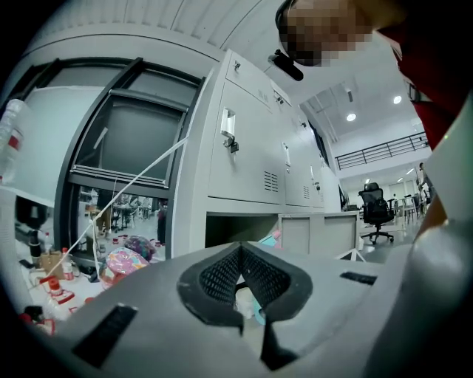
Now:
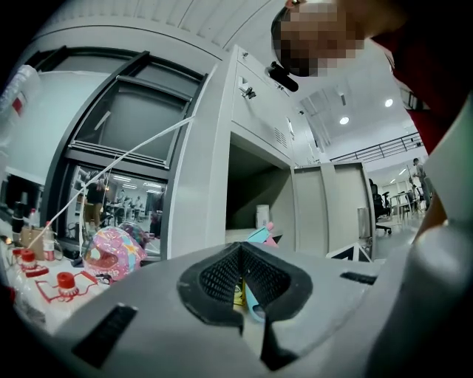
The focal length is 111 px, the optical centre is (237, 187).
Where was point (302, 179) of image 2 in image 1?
[289, 226]
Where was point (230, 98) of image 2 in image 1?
[207, 160]
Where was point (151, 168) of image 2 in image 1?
[152, 188]
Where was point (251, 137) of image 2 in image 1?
[231, 207]
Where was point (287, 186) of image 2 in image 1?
[275, 230]
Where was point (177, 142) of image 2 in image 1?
[174, 162]
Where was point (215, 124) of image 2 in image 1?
[190, 206]
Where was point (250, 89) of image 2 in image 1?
[231, 140]
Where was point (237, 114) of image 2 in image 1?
[215, 183]
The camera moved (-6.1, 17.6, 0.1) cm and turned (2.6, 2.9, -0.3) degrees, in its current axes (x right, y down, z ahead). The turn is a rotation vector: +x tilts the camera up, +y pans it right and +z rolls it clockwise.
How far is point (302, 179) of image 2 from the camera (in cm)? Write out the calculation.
In image 1: (289, 226)
Lens distortion: too large to triangulate
Estimated depth ~ 34.2 cm
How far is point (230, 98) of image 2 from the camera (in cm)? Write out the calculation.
In image 1: (207, 160)
Lens distortion: too large to triangulate
Estimated depth ~ 23.7 cm
